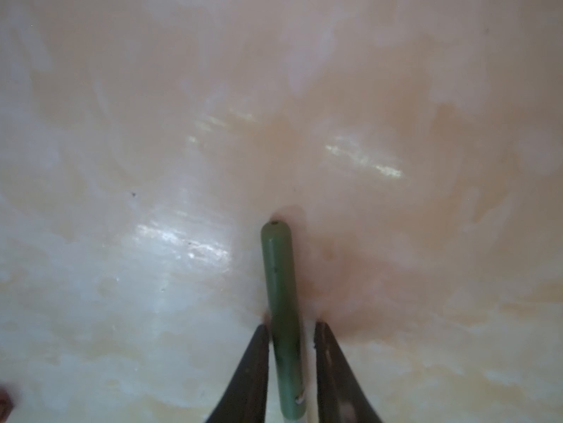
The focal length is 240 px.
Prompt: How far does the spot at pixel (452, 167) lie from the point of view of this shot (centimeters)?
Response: 7 centimeters

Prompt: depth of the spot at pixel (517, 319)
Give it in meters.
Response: 0.09 meters

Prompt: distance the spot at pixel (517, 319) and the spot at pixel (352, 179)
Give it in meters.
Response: 0.09 meters

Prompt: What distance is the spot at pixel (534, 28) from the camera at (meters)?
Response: 0.06 meters

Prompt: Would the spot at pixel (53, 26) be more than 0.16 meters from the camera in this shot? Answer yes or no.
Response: No

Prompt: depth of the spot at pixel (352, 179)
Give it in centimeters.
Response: 8 centimeters

